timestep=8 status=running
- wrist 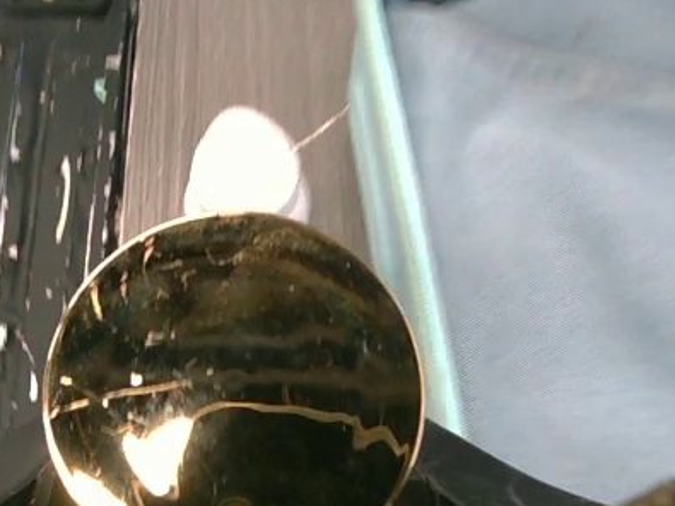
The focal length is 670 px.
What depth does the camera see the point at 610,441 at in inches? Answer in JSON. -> {"result_in": 9.7}
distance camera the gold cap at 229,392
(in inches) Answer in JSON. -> {"result_in": 3.2}
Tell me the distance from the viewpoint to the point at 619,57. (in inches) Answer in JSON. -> {"result_in": 12.1}
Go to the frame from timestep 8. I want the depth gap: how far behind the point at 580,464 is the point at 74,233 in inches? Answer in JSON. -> {"result_in": 3.9}
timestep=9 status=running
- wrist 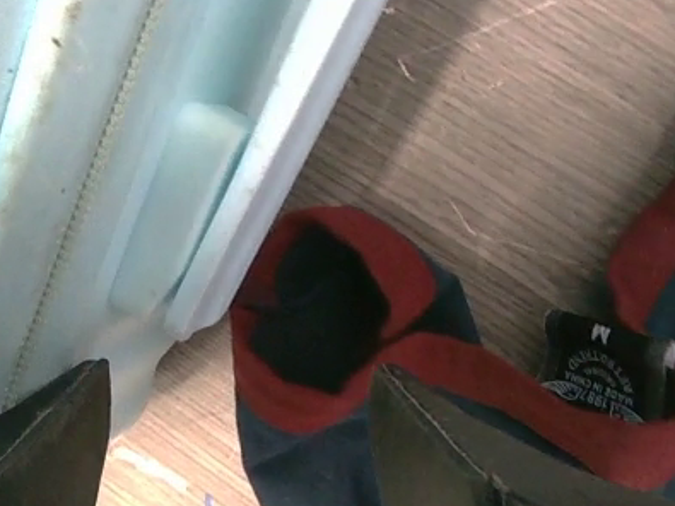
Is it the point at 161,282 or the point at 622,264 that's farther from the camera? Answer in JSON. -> {"result": "point at 622,264"}
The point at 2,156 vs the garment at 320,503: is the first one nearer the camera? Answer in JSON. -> {"result": true}
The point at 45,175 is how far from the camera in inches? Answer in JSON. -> {"result_in": 3.9}
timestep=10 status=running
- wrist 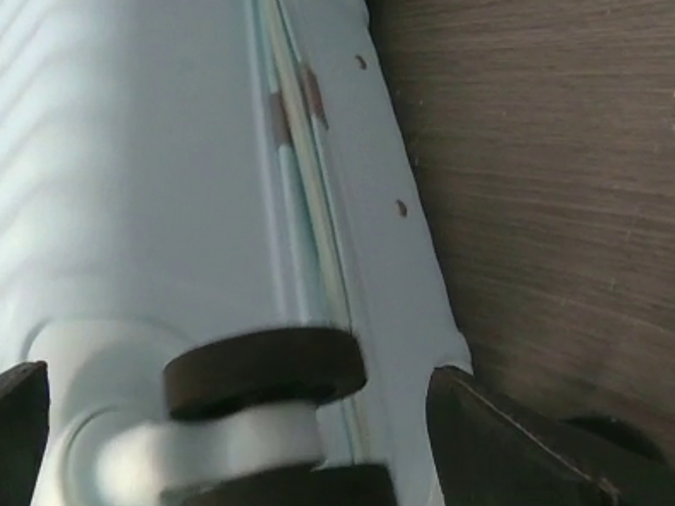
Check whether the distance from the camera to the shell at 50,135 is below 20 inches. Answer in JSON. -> {"result": true}
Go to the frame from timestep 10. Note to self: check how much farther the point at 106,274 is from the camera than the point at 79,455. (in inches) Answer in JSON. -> {"result_in": 1.3}
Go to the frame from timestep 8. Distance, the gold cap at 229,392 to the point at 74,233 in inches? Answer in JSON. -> {"result_in": 11.6}
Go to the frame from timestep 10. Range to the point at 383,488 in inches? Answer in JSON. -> {"result_in": 6.6}
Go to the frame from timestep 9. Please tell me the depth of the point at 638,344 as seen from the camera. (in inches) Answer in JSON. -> {"result_in": 6.8}
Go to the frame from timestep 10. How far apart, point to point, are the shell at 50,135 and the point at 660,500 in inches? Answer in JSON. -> {"result_in": 8.9}
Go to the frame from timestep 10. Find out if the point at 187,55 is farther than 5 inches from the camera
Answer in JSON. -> {"result": true}
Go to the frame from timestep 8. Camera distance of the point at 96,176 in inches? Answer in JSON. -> {"result_in": 14.2}
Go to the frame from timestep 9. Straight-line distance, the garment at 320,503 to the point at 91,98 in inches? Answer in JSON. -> {"result_in": 5.2}
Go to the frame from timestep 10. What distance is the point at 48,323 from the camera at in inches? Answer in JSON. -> {"result_in": 7.7}
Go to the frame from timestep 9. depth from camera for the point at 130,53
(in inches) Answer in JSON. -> {"result_in": 3.9}
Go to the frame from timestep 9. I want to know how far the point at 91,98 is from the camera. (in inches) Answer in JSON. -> {"result_in": 3.9}
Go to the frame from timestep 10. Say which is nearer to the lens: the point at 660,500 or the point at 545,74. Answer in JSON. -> {"result": "point at 660,500"}
